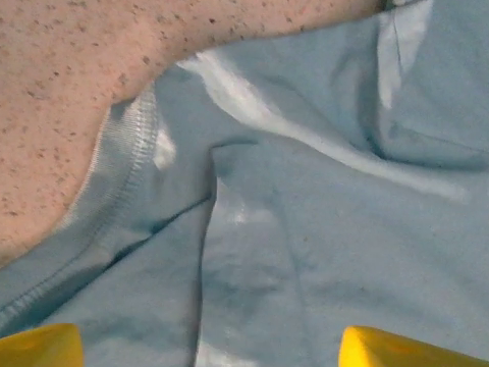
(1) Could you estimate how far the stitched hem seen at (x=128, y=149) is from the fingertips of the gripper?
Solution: My estimate: 13.4 centimeters.
